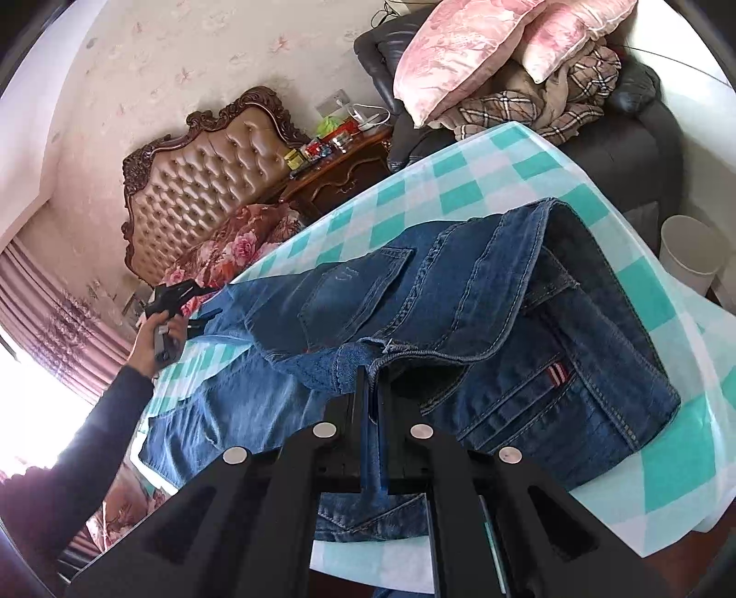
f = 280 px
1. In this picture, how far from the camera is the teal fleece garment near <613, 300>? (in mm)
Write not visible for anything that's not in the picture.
not visible
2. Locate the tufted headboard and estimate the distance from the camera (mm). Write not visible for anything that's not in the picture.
<207, 184>, 1516 mm
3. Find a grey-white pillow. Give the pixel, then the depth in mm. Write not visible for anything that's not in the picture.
not visible
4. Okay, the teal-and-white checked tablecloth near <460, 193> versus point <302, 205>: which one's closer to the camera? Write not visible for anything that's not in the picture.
the teal-and-white checked tablecloth near <460, 193>
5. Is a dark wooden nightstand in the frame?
yes
